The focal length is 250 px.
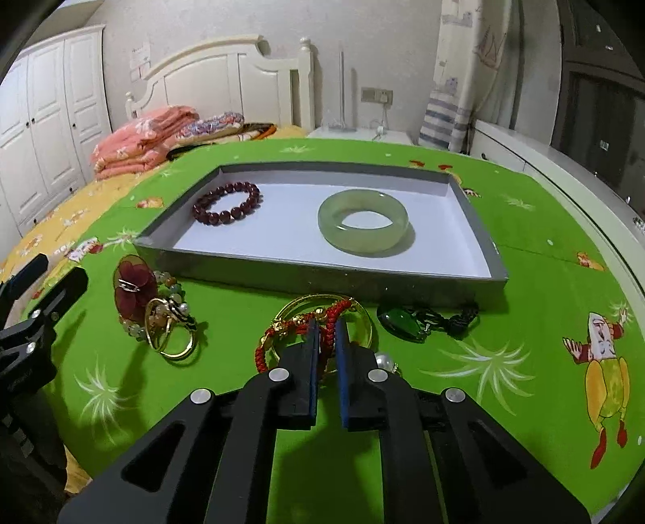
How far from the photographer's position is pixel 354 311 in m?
0.16

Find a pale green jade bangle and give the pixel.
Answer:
[363,222]

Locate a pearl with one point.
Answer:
(385, 359)

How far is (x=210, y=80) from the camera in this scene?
1119 mm

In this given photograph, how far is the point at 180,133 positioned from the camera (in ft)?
3.17

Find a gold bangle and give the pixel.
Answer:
(363, 319)

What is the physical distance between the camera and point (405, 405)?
0.197 ft

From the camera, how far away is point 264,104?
4.010ft

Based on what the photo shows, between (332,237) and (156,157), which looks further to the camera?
(156,157)

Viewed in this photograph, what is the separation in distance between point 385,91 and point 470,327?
139.7 cm

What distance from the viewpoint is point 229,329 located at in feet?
0.49

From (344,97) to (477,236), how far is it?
1339mm

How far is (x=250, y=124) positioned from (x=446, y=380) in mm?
1440

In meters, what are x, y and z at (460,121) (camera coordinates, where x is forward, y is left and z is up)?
(0.701, -0.500, 0.534)

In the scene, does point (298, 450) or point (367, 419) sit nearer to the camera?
point (367, 419)

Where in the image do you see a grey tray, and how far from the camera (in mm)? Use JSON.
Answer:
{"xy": [323, 278], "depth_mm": 152}

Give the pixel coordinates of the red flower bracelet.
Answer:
[135, 288]

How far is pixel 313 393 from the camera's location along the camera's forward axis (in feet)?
0.23

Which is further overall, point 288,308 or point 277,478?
point 288,308

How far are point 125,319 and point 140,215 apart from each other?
0.20m

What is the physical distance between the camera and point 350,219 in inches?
9.08

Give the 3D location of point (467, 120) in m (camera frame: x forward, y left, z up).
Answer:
(0.687, -0.525, 0.534)

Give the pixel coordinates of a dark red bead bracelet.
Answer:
(228, 204)
